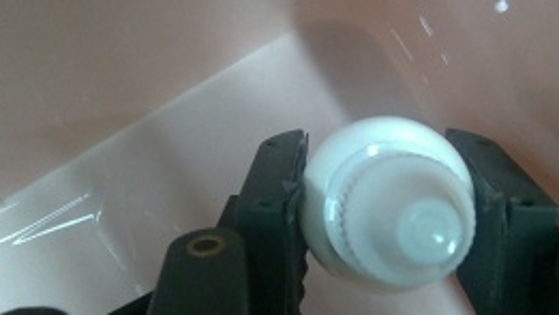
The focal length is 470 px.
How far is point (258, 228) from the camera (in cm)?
7.4
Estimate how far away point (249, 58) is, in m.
0.138
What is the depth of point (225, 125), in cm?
13.7
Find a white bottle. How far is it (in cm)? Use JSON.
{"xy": [388, 208], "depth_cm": 7.4}
